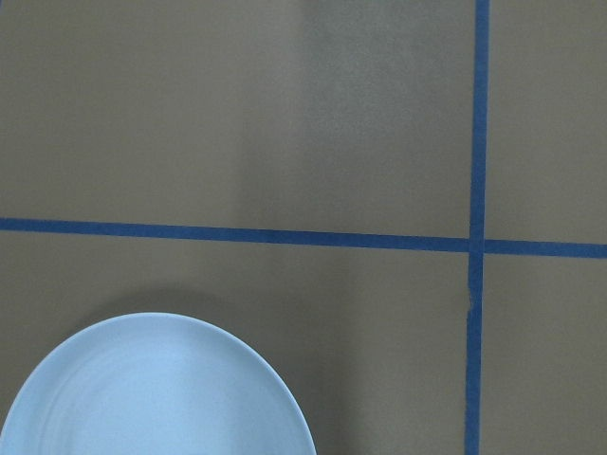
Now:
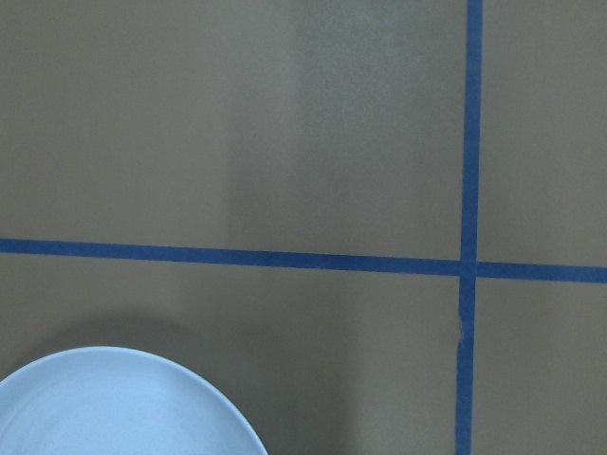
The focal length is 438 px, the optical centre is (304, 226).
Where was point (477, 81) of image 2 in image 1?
[484, 81]
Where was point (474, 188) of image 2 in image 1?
[482, 174]
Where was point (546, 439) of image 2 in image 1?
[547, 398]
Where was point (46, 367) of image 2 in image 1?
[99, 332]
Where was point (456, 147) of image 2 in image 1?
[466, 138]
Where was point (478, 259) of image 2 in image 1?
[485, 237]
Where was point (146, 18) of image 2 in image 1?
[188, 23]
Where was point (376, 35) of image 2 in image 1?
[394, 40]
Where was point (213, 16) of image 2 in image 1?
[249, 22]
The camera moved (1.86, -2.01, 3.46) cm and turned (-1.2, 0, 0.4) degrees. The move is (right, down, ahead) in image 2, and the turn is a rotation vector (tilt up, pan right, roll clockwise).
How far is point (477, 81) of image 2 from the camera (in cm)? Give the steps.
Match in image 1: (484, 81)
Lens distortion: small
Without the rotation = (484, 81) rotated by (1.2, 0, -0.4) degrees = (484, 69)
Parallax in y = 69 - 81 = -12 px
Pixels from centre = 69 - 226 = -157 px
Depth = (focal length * move down - pixels from centre * move ahead) / parallax = (438 * (-2.01) - (-157) * 3.46) / (-12) = (-880.38 - (-543.22)) / (-12) = -337.16 / (-12) = 28.1 cm
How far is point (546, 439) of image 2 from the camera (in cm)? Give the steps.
Match in image 1: (547, 398)
Lens distortion: small
Without the rotation = (547, 398) rotated by (1.2, 0, -0.4) degrees = (546, 386)
Parallax in y = 386 - 439 = -53 px
Pixels from centre = 386 - 226 = 160 px
Depth = (focal length * move down - pixels from centre * move ahead) / parallax = (438 * (-2.01) - 160 * 3.46) / (-53) = (-880.38 - 553.6) / (-53) = -1433.98 / (-53) = 27.1 cm
